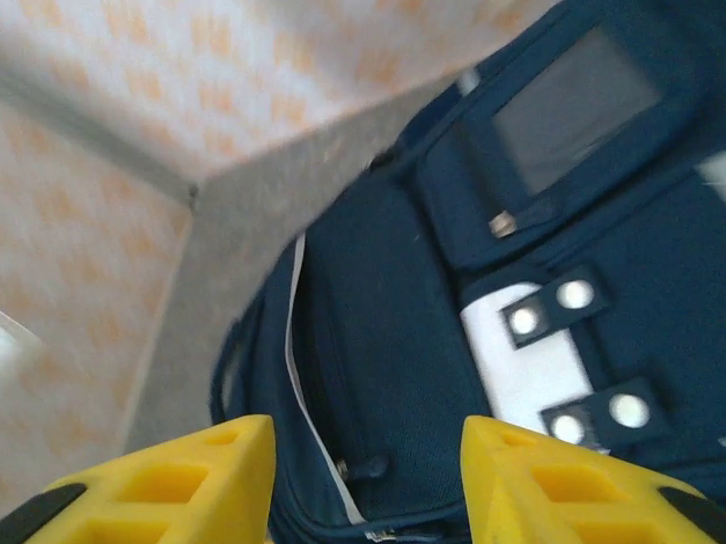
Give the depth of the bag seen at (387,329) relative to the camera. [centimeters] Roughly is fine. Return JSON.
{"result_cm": 32}
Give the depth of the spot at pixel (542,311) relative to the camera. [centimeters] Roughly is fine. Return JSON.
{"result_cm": 24}
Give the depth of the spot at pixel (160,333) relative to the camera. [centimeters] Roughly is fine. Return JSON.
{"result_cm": 62}
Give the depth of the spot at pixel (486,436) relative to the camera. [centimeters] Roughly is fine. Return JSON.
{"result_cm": 8}
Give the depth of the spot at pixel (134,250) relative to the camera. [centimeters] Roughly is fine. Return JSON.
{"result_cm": 71}
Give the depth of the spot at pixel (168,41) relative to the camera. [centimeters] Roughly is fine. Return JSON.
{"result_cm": 51}
